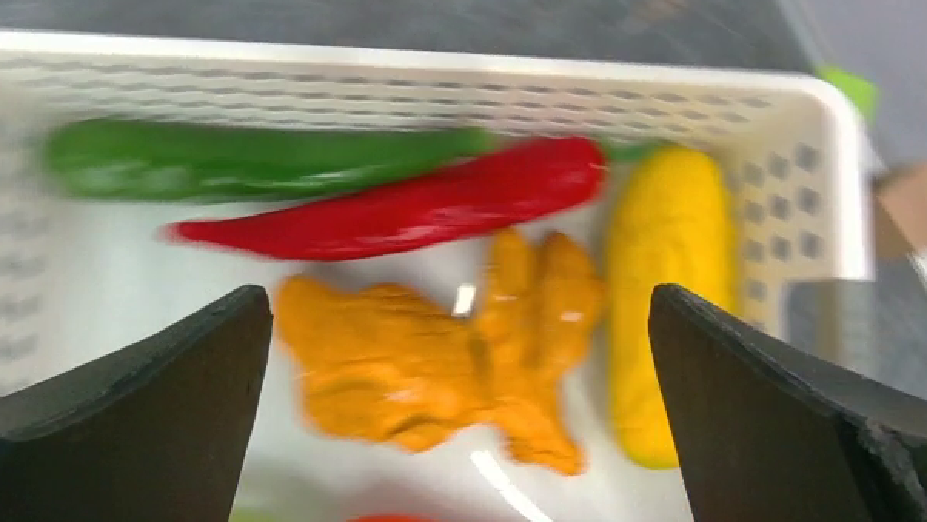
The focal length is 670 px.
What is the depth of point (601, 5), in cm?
29.6
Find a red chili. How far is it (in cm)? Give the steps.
Location: (539, 177)
Edges: (242, 249), (603, 163)
Apparent size = √((603 - 242)² + (249 - 163)²) = 371 px
Actual size ≈ 13.9 cm
Distance from the camera = focal length × actual size / apparent size = 670 × 13.9 / 371 = 25.1 cm
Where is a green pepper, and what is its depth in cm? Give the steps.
Location: (113, 159)
Edges: (43, 157), (437, 167)
Apparent size = √((437 - 43)² + (167 - 157)²) = 394 px
Actual size ≈ 14.5 cm
Distance from the camera = focal length × actual size / apparent size = 670 × 14.5 / 394 = 24.7 cm
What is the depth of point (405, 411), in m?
0.24
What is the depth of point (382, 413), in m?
0.24
